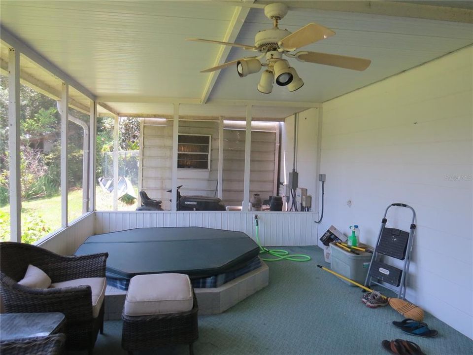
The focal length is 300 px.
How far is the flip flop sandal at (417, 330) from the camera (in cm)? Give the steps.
Edges: (401, 328), (438, 333)
Physical size ~ 34.5 cm
Size in pixels = sqrt((438 - 401)**2 + (333 - 328)**2) = 37 px
Depth = focal length * physical size / size in pixels = 300 * 34.5 / 37 = 279.7 cm
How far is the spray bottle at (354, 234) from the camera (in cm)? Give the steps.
Edges: (354, 224), (354, 246)
Physical size ~ 30.9 cm
Size in pixels = 246 - 224 = 22 px
Depth = focal length * physical size / size in pixels = 300 * 30.9 / 22 = 421.4 cm
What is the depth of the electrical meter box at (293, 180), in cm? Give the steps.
Edges: (293, 170), (293, 189)
Physical size ~ 41.1 cm
Size in pixels = 189 - 170 = 19 px
Depth = focal length * physical size / size in pixels = 300 * 41.1 / 19 = 648.9 cm
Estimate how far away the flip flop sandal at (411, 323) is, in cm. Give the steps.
Edges: (392, 323), (423, 321)
Physical size ~ 30.1 cm
Size in pixels = sqrt((423 - 392)**2 + (323 - 321)**2) = 31 px
Depth = focal length * physical size / size in pixels = 300 * 30.1 / 31 = 291.3 cm
